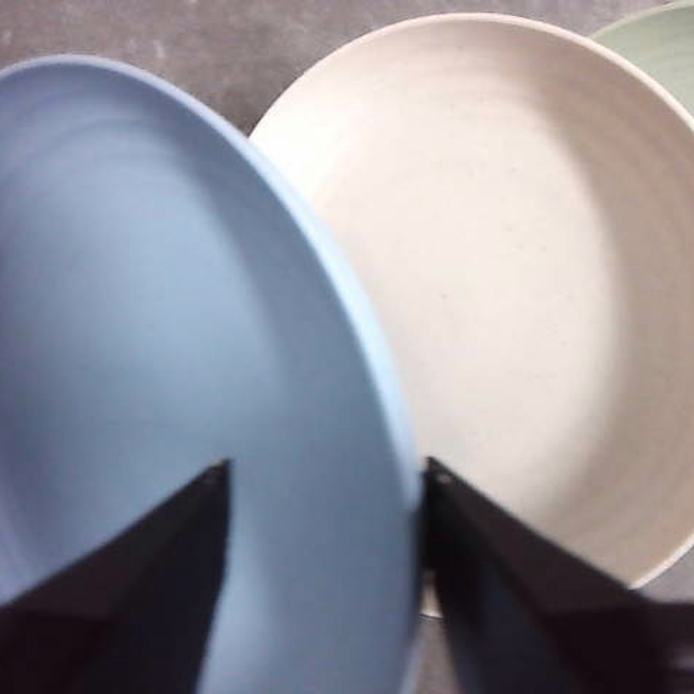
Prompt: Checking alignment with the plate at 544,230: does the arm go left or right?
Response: right

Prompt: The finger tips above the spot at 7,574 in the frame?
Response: yes

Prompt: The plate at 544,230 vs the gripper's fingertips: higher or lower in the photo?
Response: higher

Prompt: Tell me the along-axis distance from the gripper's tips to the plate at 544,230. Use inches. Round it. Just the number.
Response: 4

